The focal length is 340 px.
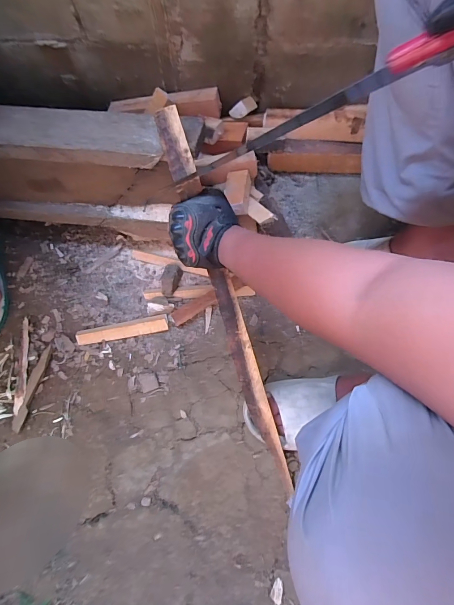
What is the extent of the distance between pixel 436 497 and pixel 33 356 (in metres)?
0.70

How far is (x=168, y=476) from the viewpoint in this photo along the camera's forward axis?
0.62 meters

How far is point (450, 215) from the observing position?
53.6 centimetres

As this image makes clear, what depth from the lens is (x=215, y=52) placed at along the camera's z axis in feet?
2.05

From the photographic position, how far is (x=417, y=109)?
0.46 metres

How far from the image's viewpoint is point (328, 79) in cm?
66.2

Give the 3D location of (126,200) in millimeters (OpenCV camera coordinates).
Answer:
(-186, -188, 631)

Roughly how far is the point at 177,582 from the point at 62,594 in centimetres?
20.0

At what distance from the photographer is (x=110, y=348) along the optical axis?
677mm

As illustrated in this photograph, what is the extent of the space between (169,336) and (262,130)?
0.45 meters

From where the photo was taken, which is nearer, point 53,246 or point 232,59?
point 232,59

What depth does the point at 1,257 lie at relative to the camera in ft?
2.33

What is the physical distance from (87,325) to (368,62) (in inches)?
28.36

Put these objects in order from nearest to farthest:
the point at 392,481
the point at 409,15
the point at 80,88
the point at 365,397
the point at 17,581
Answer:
1. the point at 392,481
2. the point at 365,397
3. the point at 409,15
4. the point at 17,581
5. the point at 80,88

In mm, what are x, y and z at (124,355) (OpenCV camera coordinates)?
(-202, 104, 674)

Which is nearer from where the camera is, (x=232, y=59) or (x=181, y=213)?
(x=181, y=213)

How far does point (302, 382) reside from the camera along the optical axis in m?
0.61

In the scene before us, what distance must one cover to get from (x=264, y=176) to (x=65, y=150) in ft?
1.29

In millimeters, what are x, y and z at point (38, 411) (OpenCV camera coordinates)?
(-358, 208, 652)

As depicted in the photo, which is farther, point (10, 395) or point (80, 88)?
point (80, 88)

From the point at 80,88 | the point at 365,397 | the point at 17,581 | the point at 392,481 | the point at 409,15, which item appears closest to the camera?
the point at 392,481

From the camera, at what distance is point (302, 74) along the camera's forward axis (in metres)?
0.65

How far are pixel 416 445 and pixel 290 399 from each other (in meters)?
0.41
